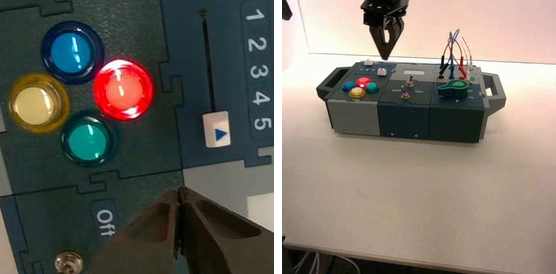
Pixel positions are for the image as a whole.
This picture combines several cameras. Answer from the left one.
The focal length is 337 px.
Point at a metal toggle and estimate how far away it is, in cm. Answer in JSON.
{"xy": [67, 266], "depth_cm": 20.9}
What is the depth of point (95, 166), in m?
0.196
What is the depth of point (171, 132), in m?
0.195
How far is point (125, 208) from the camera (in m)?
0.204
